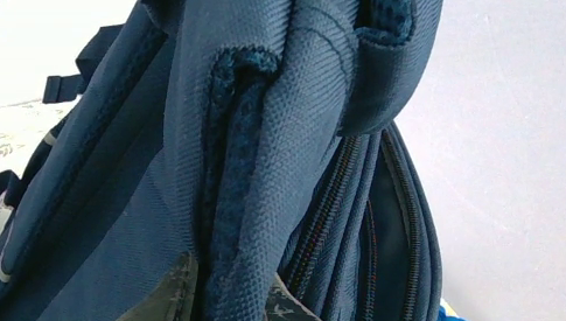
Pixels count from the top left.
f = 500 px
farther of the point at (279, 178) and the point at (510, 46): The point at (510, 46)
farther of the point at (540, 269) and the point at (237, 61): The point at (540, 269)
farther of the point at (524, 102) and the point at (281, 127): The point at (524, 102)
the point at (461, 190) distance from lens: 834 mm
